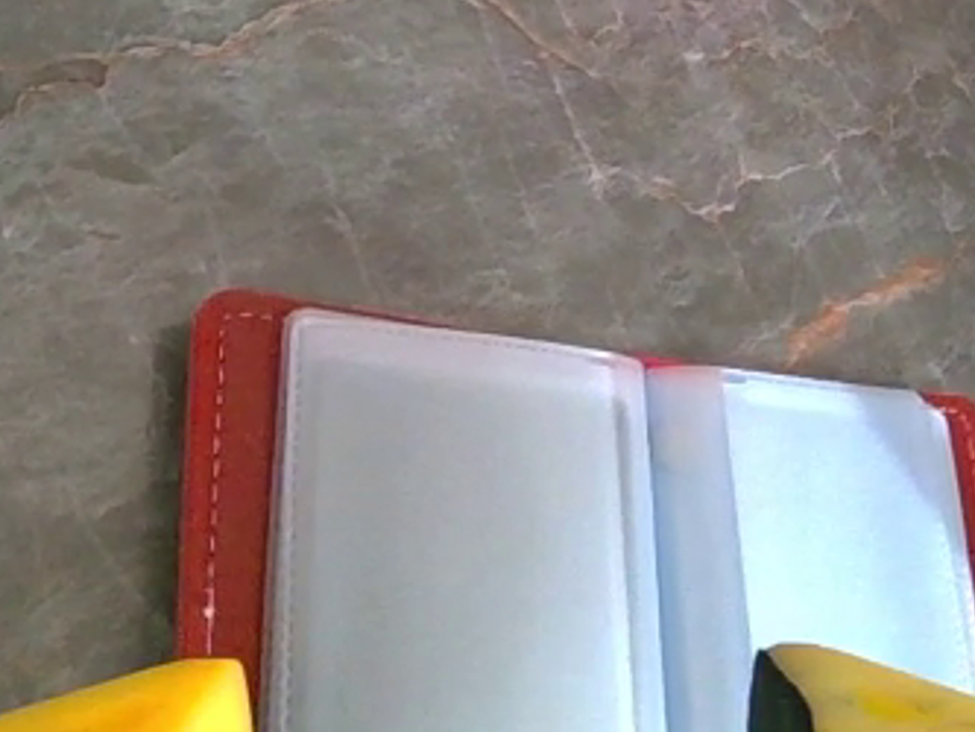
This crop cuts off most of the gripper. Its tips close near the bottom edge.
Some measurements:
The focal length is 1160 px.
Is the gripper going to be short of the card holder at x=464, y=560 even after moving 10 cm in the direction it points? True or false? False.
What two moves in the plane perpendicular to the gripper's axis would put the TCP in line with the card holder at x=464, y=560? Left by 0.4 cm, then down by 2.6 cm.
